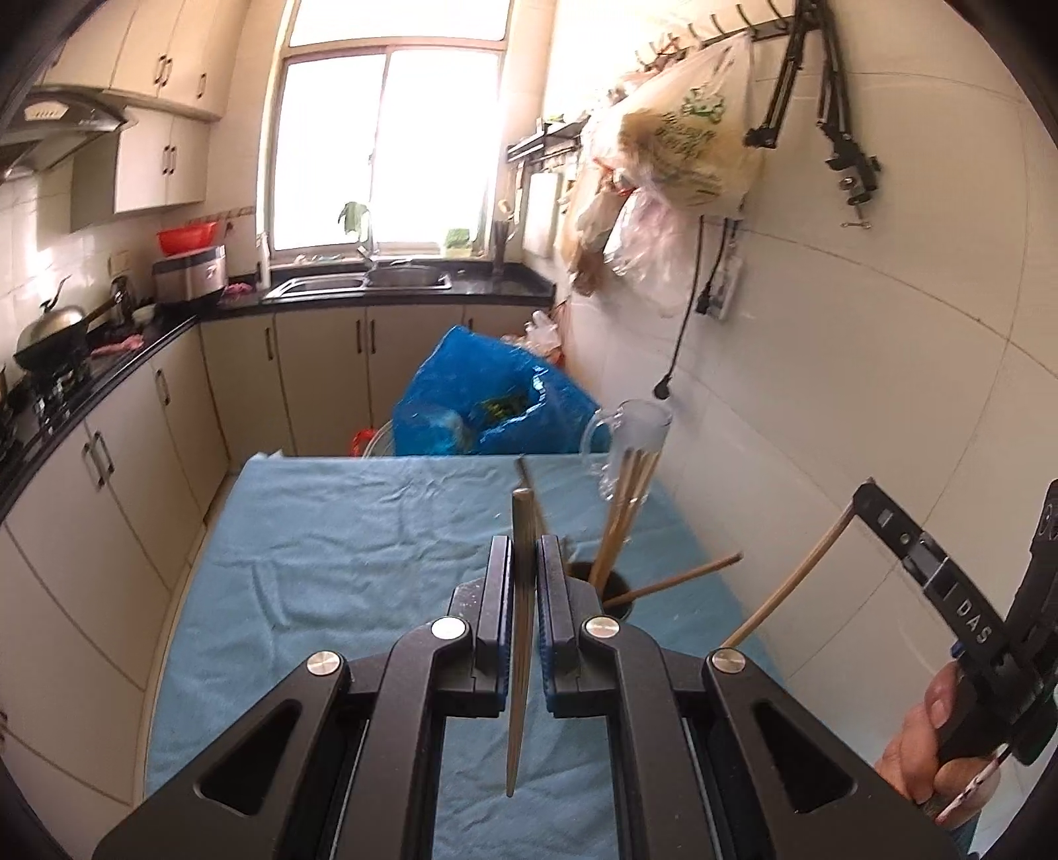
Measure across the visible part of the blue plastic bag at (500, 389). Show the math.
Real size: about 38.8 cm
Opposite edges: (405, 391), (581, 389)
Size in pixels = sqrt((581 - 405)^2 + (391 - 389)^2) = 176 px
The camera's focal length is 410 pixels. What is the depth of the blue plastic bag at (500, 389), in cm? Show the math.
Distance = focal length * real size / size in pixels = 410 * 38.8 / 176 = 90.4 cm
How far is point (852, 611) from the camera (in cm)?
36.9
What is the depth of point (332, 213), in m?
1.638
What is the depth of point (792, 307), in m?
0.475
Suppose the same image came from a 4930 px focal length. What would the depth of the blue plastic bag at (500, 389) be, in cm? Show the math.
Distance = focal length * real size / size in pixels = 4930 * 38.8 / 176 = 1086.8 cm
